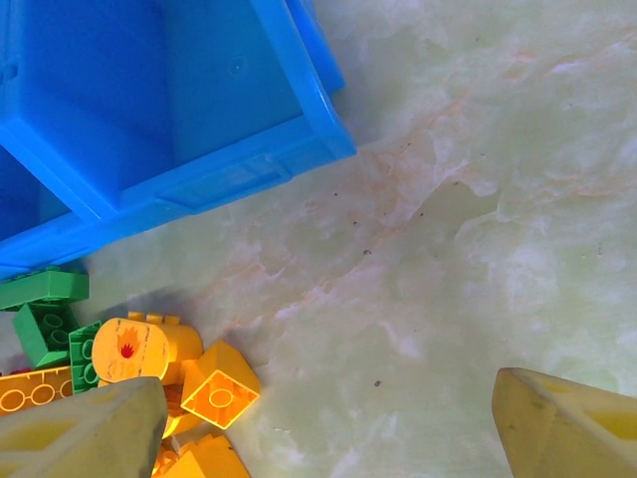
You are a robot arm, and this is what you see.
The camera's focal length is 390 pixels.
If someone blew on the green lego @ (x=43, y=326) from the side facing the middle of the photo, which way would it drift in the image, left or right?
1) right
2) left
2) left
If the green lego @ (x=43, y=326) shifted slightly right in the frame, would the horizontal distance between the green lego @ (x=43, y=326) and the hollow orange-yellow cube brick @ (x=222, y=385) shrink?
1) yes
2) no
1) yes
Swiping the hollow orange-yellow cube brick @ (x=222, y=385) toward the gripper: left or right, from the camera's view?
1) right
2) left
1) right
